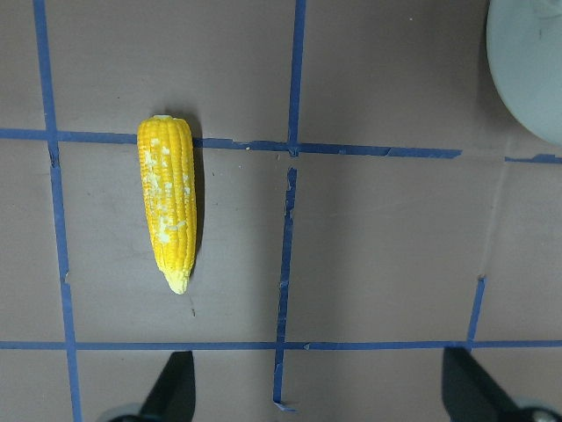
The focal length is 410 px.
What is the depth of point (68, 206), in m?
0.42
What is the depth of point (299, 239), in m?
0.45
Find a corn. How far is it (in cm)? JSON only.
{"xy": [164, 144], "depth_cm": 36.7}
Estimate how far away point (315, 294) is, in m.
0.47
